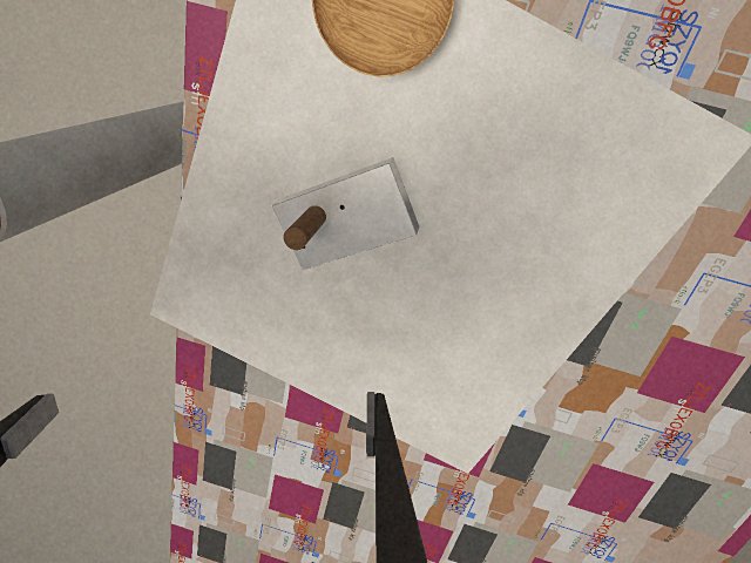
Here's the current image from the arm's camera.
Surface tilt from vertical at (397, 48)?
about 61 deg

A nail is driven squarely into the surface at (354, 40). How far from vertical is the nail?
about 32 deg

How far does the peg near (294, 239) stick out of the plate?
about 5 cm

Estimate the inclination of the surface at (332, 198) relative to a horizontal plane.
about 0 deg

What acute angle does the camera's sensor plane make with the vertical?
about 62 deg

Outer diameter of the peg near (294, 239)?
about 2 cm

